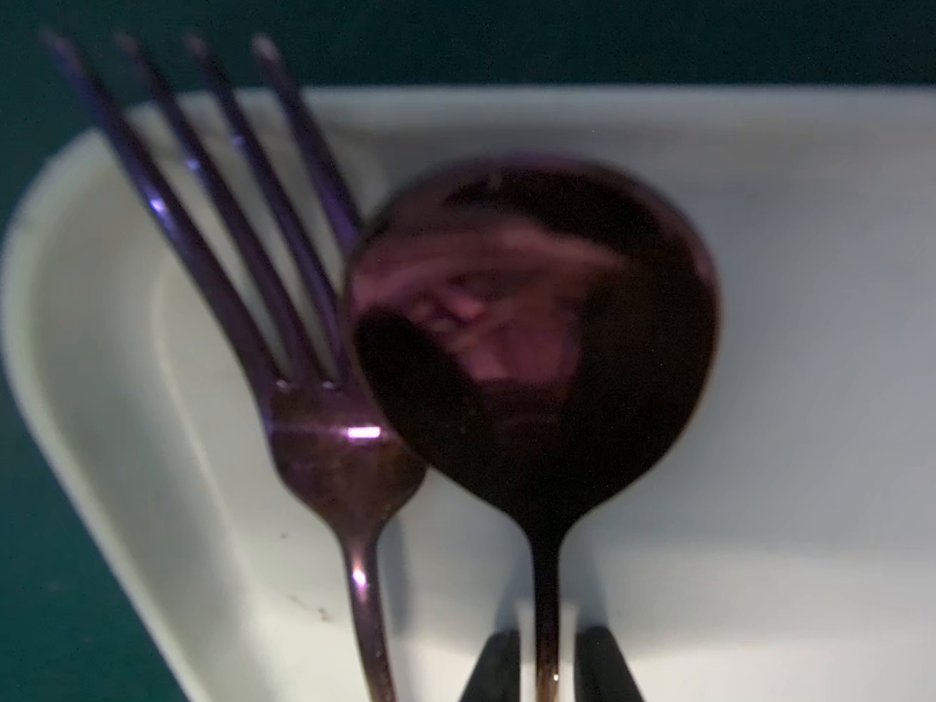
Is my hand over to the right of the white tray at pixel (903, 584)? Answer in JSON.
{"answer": false}
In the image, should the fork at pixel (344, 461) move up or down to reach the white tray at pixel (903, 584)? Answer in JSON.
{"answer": "down"}
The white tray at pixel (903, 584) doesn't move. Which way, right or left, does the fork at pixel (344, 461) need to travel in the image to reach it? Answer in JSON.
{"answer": "right"}
